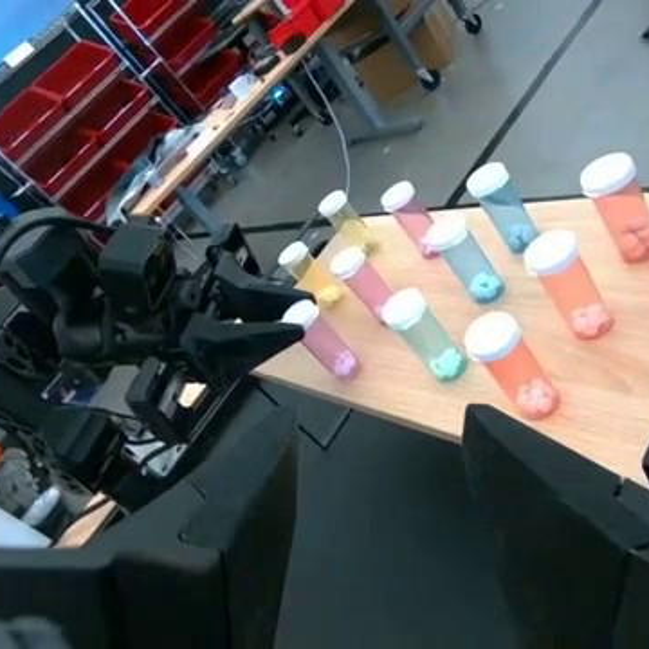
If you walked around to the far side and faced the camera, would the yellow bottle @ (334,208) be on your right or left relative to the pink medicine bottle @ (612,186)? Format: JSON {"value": "right"}
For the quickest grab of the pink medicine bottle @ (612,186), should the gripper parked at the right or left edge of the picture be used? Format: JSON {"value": "right"}
